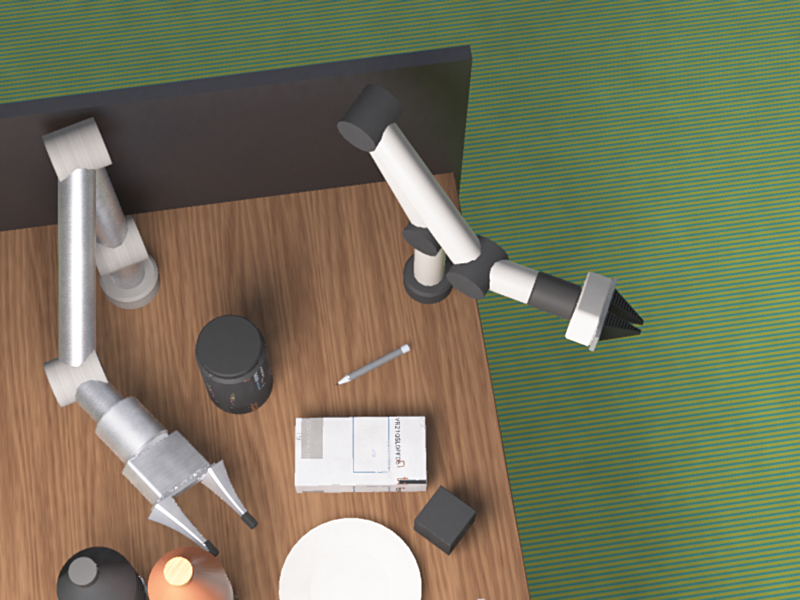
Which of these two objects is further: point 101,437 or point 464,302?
point 464,302

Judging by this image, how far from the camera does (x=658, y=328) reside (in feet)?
8.954

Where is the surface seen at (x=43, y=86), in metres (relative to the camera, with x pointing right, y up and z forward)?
(-0.681, 0.408, 2.903)

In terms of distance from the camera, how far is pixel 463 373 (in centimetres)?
204.1

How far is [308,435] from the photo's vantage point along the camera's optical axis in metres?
1.968

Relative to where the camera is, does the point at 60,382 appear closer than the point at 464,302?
Yes

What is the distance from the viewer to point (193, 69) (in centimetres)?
291.9

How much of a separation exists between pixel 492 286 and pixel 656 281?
1016 mm

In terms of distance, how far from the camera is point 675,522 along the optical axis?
8.528 feet

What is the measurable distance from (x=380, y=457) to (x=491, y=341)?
2.605ft

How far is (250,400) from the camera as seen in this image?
1971mm

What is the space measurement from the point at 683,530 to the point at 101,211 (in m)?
1.217

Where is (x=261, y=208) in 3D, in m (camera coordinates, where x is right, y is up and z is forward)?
(-0.194, 0.128, 2.129)

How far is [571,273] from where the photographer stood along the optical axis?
276.7 cm

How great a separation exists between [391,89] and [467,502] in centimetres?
54.1

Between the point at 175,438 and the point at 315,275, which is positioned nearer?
the point at 175,438

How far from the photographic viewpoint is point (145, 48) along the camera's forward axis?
9.629ft
